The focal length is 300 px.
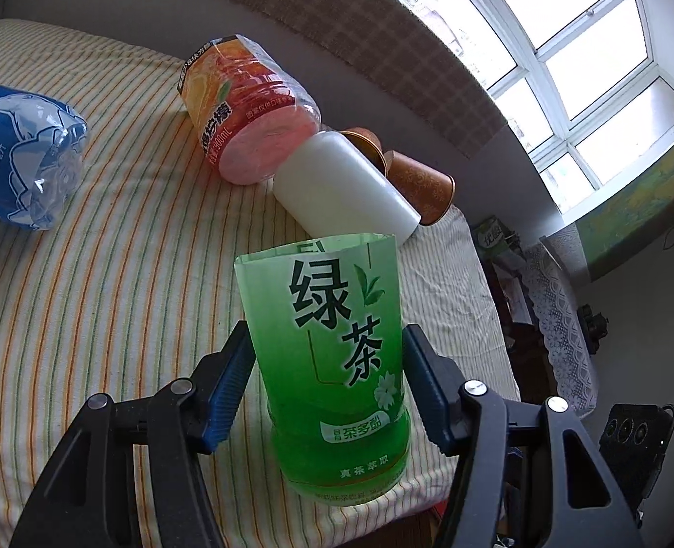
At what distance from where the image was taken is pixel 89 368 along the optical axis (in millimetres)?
98

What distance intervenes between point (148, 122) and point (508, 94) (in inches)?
66.03

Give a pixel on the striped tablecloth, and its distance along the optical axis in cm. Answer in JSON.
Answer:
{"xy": [82, 294], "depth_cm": 10.8}

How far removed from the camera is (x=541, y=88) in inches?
43.48

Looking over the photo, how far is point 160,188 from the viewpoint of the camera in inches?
6.41

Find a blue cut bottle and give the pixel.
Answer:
(9, 154)

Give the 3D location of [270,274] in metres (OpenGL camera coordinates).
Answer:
(-0.019, 0.000, -0.083)

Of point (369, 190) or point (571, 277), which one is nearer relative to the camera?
point (369, 190)

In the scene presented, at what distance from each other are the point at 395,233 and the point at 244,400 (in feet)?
0.45

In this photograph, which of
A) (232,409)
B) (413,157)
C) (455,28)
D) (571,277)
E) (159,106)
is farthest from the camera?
(571,277)

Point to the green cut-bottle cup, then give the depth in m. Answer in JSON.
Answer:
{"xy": [330, 358], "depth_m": 0.089}

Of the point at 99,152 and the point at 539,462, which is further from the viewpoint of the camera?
the point at 99,152

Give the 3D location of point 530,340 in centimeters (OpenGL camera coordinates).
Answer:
(75.6, -27.0, -97.8)

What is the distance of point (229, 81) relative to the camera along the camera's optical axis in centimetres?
14.8

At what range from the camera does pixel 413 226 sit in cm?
19.7

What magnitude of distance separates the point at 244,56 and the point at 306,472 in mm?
234

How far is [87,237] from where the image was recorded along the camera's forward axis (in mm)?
119

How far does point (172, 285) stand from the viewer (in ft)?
0.48

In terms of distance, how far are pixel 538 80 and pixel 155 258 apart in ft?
5.84

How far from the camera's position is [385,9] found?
0.28m

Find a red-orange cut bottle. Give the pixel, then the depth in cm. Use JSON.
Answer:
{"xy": [246, 115], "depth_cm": 14.7}
